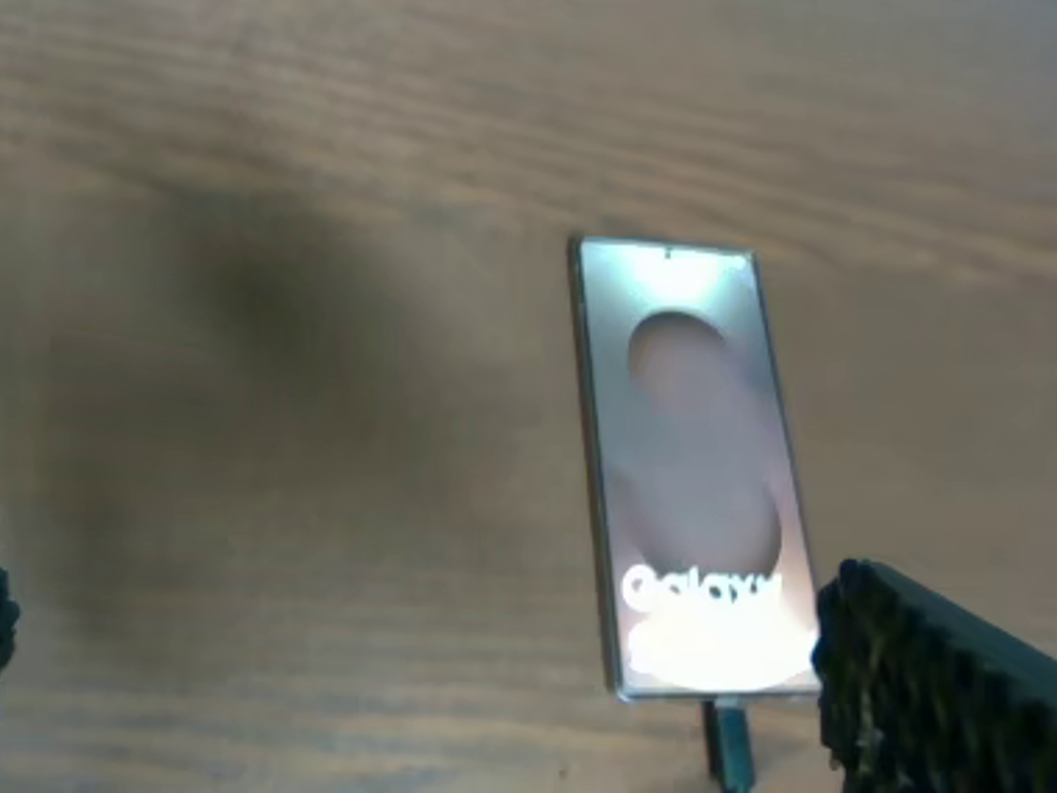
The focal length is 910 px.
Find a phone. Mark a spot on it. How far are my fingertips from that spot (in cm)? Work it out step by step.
Where the fingertips would meet: at (404, 613), depth ≈ 9.5 cm
Phone: at (705, 580), depth ≈ 29.9 cm
Ahead = object depth - fingertip depth = 29.9 - 9.5 = 20.4 cm
Right of the fingertips ≈ 9.7 cm
Down from the fingertips ≈ 6.1 cm
Distance = sqrt(ahead^2 + right^2 + down^2) = sqrt(20.4^2 + 9.7^2 + 6.1^2) = 23.4 cm
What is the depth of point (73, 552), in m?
0.26
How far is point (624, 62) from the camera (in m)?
0.40
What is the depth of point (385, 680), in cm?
26.6
